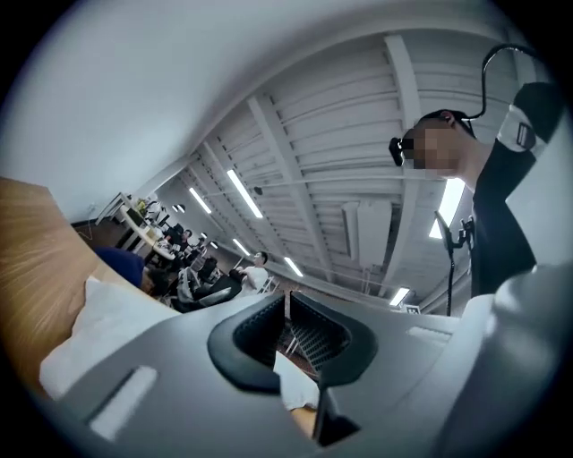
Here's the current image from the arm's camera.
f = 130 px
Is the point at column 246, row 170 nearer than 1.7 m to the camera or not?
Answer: No.
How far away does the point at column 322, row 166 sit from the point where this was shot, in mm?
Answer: 2056
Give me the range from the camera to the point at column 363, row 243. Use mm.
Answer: 2304
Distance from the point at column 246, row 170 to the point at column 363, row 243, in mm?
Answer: 3018
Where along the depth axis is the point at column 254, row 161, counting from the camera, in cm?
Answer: 272.9
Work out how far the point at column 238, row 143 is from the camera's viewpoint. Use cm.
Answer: 254.2
